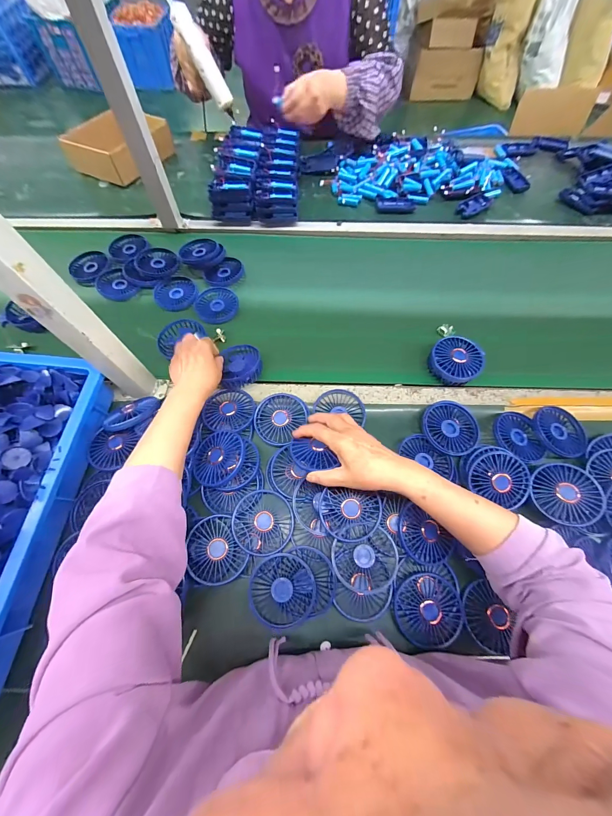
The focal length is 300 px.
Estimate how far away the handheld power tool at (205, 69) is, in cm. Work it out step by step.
Edge pixels: (169, 0), (235, 123)
Actual size across the view ≈ 29.9 cm
Size in the image = √((235 − 169)² + (123 − 0)²) = 140 px
Depth = focal length × actual size ÷ size in the image = 300 × 29.9 ÷ 140 = 64.1 cm
